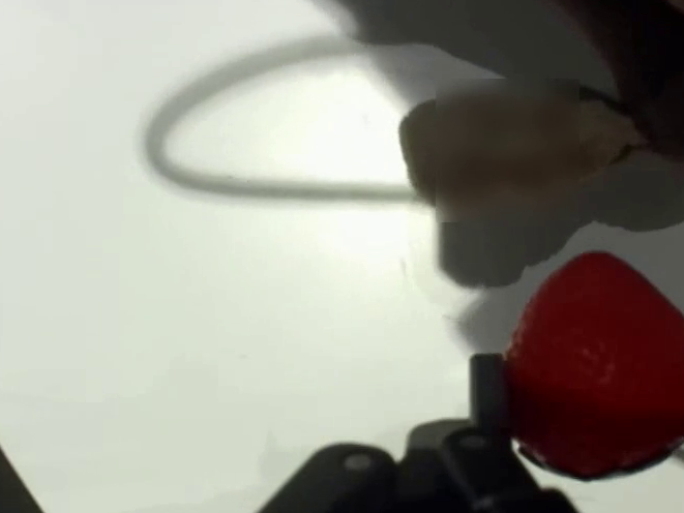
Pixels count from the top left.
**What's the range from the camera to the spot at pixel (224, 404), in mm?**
270 millimetres or so.

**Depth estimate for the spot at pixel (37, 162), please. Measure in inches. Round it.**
About 10 inches.

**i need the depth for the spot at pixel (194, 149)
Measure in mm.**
Depth: 247 millimetres.

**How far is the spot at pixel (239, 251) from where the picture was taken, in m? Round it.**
I'd estimate 0.25 metres.

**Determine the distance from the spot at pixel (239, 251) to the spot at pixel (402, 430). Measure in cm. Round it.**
~8 centimetres

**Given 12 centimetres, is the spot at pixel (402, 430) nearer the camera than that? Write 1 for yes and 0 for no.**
0

